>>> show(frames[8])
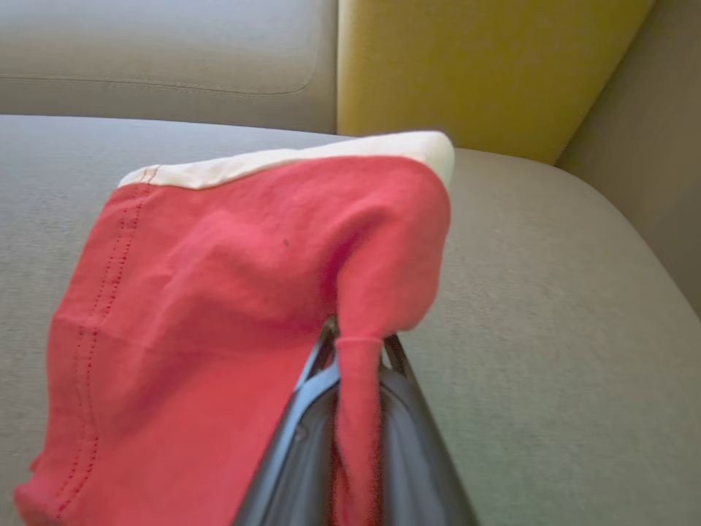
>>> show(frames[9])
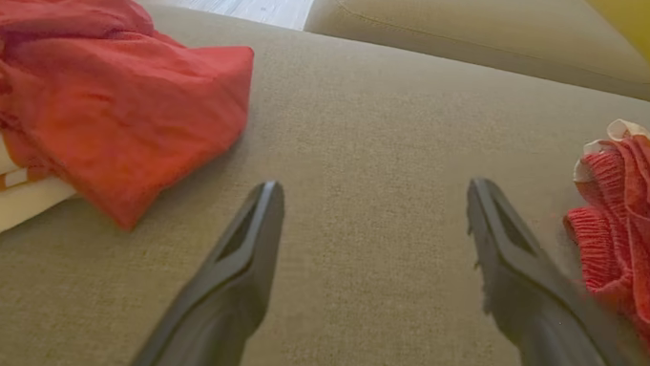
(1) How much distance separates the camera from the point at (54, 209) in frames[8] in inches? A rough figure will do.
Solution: It's roughly 10 inches from the lens.
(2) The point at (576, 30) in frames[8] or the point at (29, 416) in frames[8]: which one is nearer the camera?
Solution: The point at (29, 416) in frames[8].
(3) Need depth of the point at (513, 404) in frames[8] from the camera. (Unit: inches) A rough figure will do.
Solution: 8 inches.
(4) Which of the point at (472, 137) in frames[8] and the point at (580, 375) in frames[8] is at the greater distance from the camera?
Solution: That would be the point at (472, 137) in frames[8].
